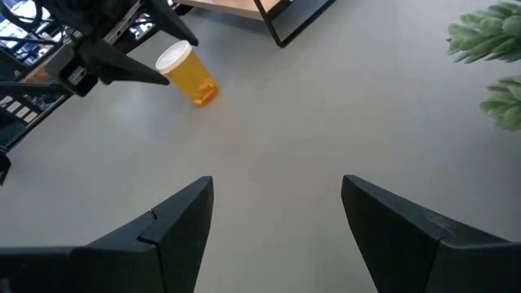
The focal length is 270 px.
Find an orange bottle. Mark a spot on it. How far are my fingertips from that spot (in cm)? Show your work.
Where the fingertips would meet: at (285, 190), depth ≈ 10.9 cm
Orange bottle: at (189, 75), depth ≈ 28.7 cm
Forward = object depth - fingertip depth = 28.7 - 10.9 = 17.8 cm
Right of the fingertips ≈ -8.6 cm
Down from the fingertips ≈ -9.4 cm
Distance = √(forward² + right² + down²) = √(17.8² + (-8.6)² + (-9.4)²) = 21.9 cm
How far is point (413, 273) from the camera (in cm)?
6.6
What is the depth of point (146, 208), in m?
0.258
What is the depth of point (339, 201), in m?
0.168
